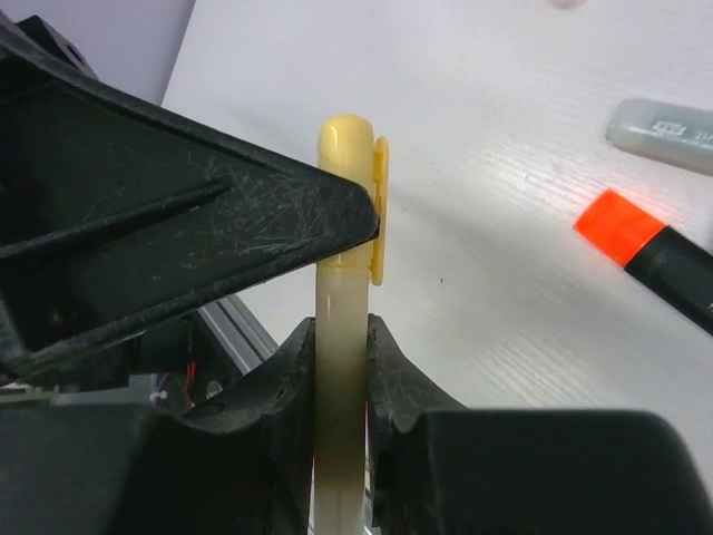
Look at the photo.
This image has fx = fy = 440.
the surface at (519,129) observed depth (centimetres) ... 25.8
the surface at (113,207) z distance from camera (centimetres) ... 10.0
the surface at (306,301) z-depth (centimetres) ... 36.8
